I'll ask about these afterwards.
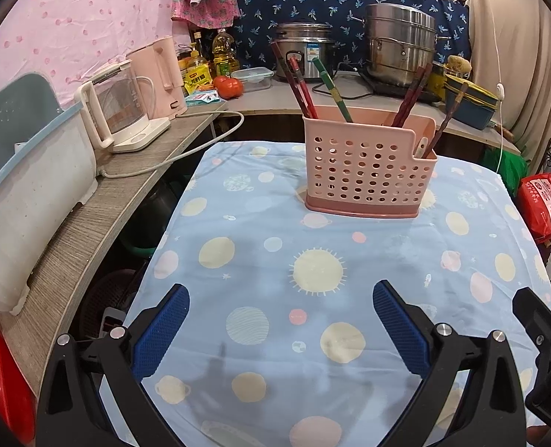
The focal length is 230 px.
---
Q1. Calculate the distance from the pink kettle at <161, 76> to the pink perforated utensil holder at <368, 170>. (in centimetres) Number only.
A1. 55.7

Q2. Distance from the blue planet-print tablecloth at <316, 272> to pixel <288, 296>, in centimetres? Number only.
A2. 4.5

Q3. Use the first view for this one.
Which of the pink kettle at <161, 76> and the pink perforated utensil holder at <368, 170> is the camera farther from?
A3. pink kettle

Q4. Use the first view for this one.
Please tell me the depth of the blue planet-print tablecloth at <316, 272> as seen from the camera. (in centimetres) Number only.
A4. 27.0

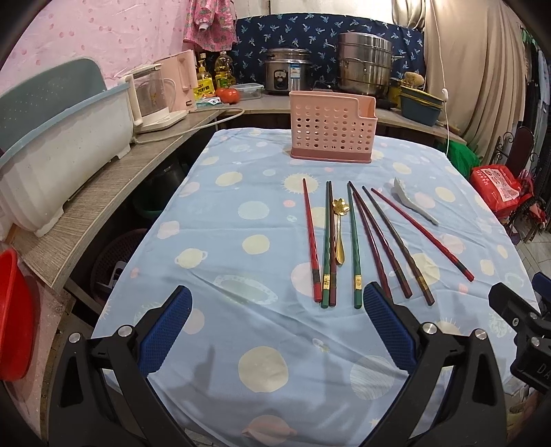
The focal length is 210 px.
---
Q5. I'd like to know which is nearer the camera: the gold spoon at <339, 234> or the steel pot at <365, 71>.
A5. gold spoon

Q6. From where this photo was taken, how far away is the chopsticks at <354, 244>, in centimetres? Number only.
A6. 26.0

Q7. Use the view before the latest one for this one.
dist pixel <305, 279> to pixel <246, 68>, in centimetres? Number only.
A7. 121.4

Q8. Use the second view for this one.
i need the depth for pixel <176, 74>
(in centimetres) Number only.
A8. 53.1

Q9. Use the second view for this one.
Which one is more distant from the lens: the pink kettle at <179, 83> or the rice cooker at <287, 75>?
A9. rice cooker

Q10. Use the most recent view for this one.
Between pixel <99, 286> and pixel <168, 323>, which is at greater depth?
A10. pixel <99, 286>

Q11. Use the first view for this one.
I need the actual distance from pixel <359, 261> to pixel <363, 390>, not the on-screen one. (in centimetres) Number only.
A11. 15.9

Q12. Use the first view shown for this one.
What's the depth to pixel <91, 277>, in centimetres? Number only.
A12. 22.9

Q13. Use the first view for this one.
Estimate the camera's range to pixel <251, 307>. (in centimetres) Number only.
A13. 24.7

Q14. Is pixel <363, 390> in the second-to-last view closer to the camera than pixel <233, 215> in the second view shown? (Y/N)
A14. Y

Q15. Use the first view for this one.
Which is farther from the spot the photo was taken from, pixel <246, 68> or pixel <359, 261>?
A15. pixel <246, 68>

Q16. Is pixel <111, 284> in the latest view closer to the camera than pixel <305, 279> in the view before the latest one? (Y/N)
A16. N

